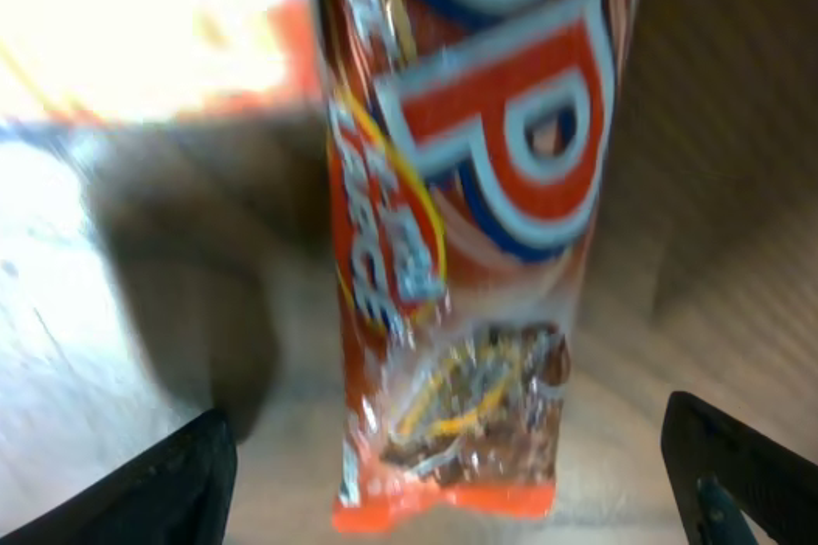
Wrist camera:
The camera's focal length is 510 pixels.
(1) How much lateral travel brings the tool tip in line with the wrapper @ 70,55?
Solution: Left 4.7 centimeters.
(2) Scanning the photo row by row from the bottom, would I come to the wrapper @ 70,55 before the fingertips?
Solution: No.
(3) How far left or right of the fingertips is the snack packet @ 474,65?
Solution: Right 0.5 centimeters.
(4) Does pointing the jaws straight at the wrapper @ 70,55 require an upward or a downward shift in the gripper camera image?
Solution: Up.
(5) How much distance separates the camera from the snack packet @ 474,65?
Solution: About 5.8 centimeters.
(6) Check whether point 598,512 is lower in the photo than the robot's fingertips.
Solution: Yes.
